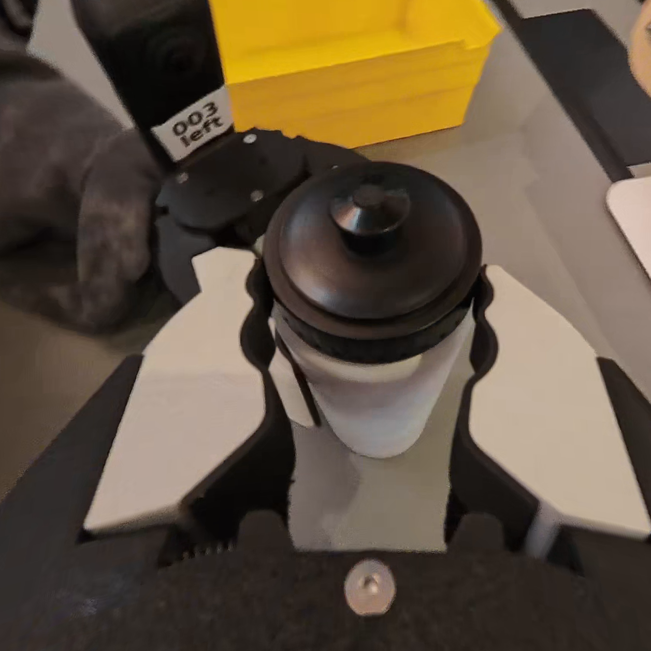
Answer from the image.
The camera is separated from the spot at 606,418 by 7.1 centimeters.
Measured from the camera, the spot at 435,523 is 27.2 centimeters away.
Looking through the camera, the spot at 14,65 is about 35.9 centimeters away.
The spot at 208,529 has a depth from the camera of 6.9 centimeters.
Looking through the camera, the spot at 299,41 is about 48.1 centimeters away.
